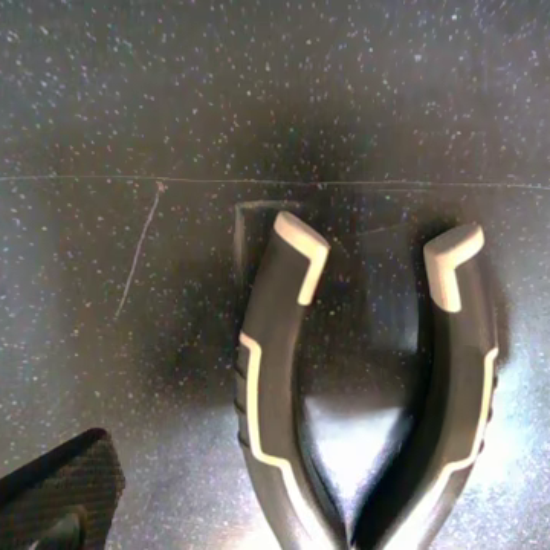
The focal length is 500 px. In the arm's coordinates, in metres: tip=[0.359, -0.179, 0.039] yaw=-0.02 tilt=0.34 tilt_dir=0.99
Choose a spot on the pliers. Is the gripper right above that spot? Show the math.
Pliers: pixel (408, 504)
Spot straight below the gripper: (334, 404)
Offset right in the picture ~ 0.015 m
Offset up in the picture ~ -0.019 m
Picture right, in the arm's axes = (cos(yaw), sin(yaw)) = (cos(-0.02), sin(-0.02)) = (1.000, -0.020)
Picture up, in the arm's axes = (-sin(yaw), cos(yaw)) = (0.020, 1.000)
Move = offset right * picture right + offset up * picture up = 0.015 * (1.000, -0.020) + (-0.019) * (0.020, 1.000) = (0.015, -0.019) m
New position = tip + move = (0.359, -0.179) + (0.015, -0.019) = (0.374, -0.198) m
Length of the move = sqrt(0.015**2 + (-0.019)**2) = 0.024 m
Lined up (within 0.02 m)? 0.024 >= 0.02, so no
